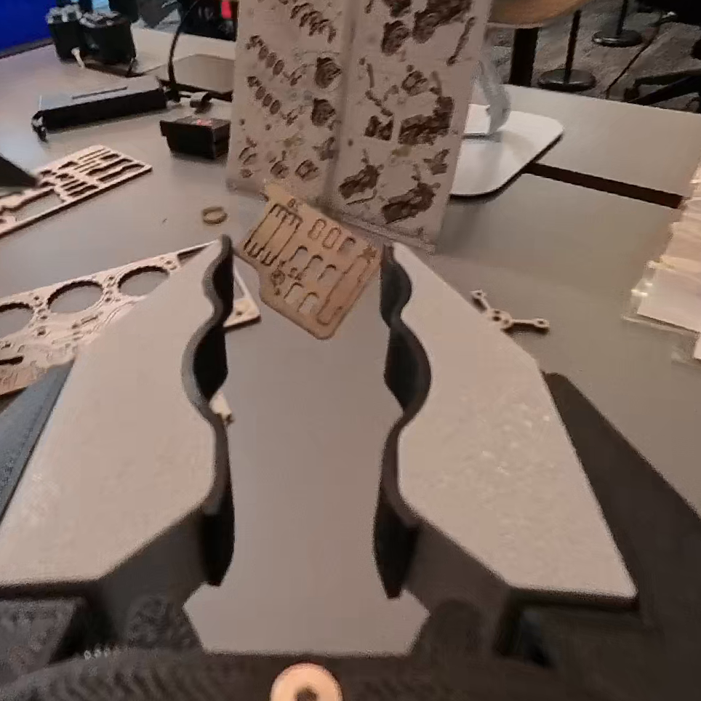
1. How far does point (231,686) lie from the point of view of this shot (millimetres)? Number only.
53
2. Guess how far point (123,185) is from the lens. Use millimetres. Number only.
460
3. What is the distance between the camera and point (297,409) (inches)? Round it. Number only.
11
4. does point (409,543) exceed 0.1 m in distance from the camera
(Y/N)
N
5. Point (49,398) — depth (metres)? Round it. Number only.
0.08
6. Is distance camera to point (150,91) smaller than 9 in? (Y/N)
N
